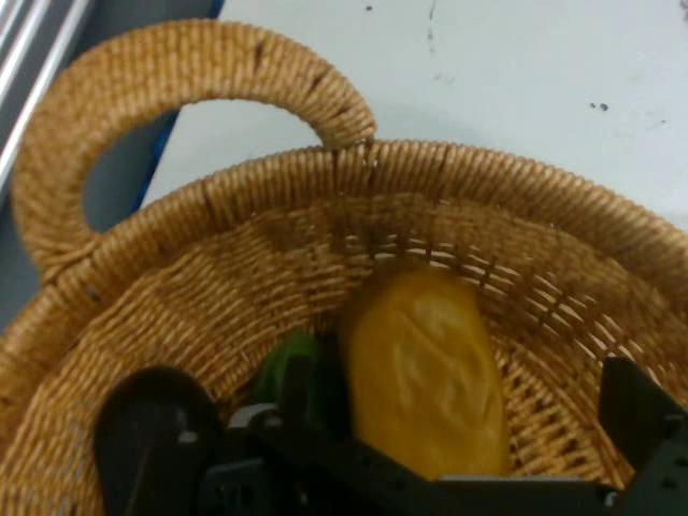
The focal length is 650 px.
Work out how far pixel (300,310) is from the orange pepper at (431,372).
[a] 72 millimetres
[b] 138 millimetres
a
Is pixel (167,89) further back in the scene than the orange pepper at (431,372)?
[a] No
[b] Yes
a
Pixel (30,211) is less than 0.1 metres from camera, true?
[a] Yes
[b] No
b
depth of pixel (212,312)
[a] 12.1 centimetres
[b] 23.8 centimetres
b
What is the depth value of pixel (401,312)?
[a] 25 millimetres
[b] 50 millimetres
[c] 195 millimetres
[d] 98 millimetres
c
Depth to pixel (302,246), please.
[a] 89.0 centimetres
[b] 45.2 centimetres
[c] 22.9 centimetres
c
